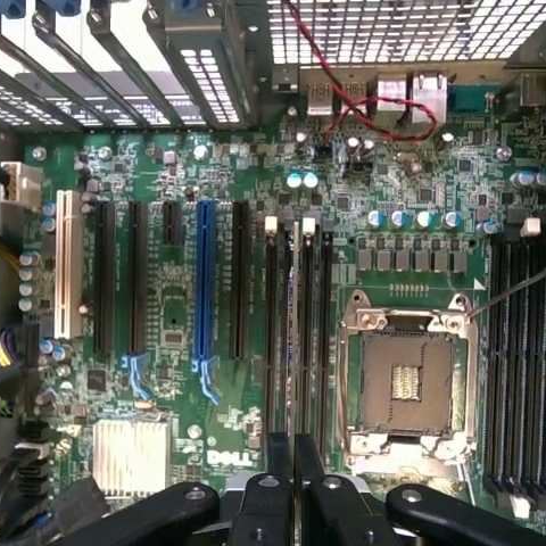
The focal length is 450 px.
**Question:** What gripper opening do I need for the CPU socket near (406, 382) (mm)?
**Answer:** approx. 78 mm

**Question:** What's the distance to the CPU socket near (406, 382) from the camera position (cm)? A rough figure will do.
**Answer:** approx. 25 cm

